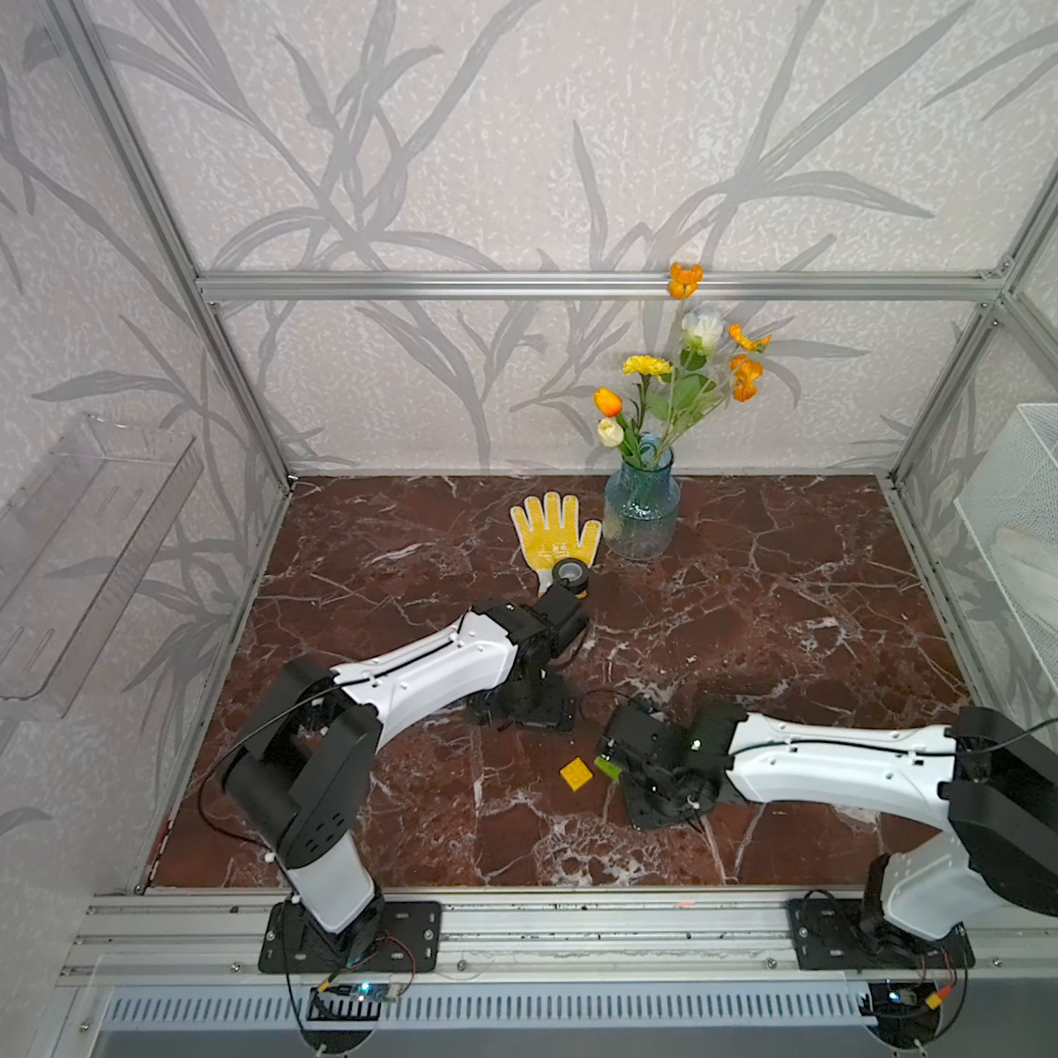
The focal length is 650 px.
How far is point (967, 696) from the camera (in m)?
0.952
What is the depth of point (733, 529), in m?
1.156
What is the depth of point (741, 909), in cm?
78.5
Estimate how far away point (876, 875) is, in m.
0.676
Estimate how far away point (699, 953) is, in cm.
74.3
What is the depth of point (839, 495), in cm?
121.1
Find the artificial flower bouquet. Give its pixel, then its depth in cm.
(669, 402), 96.8 cm
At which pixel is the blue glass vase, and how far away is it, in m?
(640, 502), 1.040 m
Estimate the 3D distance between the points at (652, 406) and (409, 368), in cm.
41.9
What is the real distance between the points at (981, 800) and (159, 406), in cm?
103.9
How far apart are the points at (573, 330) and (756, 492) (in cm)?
45.8
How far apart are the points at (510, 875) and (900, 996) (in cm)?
47.8
